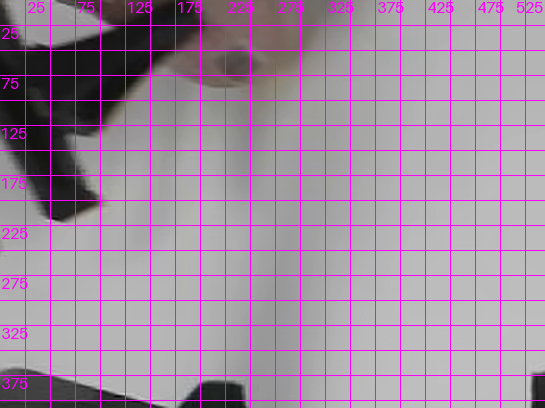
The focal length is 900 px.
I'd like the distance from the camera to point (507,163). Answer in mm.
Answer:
About 424 mm
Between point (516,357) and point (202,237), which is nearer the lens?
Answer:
Point (516,357)
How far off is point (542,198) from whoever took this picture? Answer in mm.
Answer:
About 411 mm
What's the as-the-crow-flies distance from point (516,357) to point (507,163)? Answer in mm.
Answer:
About 92 mm
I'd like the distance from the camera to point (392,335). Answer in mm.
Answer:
About 440 mm
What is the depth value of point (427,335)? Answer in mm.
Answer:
About 430 mm
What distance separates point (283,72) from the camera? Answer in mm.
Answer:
About 503 mm
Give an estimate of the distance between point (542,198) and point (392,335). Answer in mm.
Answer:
About 99 mm
